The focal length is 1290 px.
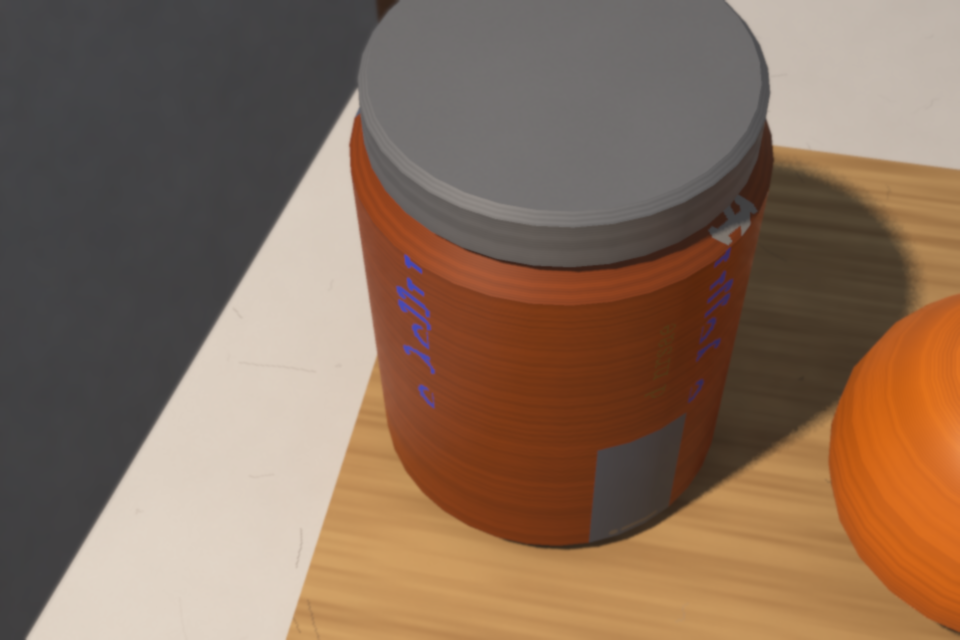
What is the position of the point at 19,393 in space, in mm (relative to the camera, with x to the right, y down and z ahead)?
(-213, 34, 595)

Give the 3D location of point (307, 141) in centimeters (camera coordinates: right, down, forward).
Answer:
(-11.3, -11.7, 84.4)

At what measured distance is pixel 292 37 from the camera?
0.780 m

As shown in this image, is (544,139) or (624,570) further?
(624,570)

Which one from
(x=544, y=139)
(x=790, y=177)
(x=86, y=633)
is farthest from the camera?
(x=790, y=177)

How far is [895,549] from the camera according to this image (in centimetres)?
27.4

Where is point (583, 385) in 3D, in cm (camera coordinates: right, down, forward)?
(2.1, 1.3, 26.1)

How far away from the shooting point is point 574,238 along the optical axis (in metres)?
0.230

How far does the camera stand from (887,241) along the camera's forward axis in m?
0.381

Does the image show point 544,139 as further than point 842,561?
No

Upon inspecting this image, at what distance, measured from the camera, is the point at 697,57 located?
0.251m

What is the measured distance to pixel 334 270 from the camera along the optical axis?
37.9 cm

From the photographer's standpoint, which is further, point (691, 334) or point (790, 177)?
point (790, 177)

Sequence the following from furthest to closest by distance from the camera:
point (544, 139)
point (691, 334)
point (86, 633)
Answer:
1. point (86, 633)
2. point (691, 334)
3. point (544, 139)

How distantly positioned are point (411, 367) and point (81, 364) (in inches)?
15.94

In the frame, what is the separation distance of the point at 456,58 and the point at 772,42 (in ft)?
0.706

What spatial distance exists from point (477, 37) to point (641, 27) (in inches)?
1.29

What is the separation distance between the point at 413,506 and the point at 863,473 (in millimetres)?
114

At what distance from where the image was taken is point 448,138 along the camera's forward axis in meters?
0.239

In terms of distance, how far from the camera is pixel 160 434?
1.135 feet

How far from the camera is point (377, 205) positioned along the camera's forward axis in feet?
0.832

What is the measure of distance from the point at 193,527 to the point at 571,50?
0.521 ft

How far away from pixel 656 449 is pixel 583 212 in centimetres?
8.3
